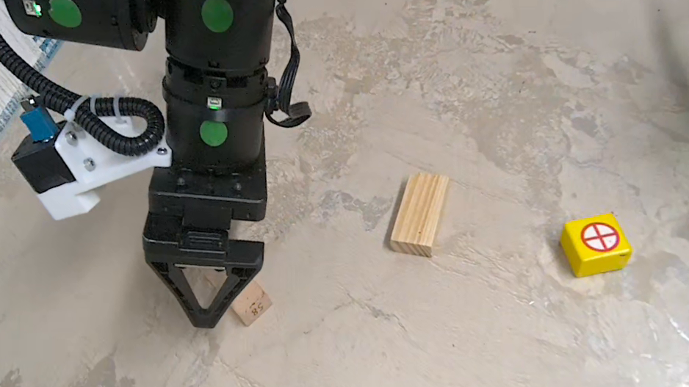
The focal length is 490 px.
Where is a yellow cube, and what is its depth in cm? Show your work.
Pixel: (596, 245)
Edge pixels: (590, 218), (601, 272)
Size in the image = sqrt((601 - 590)^2 + (272 - 218)^2) = 55 px
Physical size ≈ 3.2 cm
Distance = focal length * physical size / size in the image = 490 * 3.2 / 55 = 28.5 cm
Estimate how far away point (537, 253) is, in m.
0.330
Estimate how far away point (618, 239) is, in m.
0.300
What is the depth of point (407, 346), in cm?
32.1
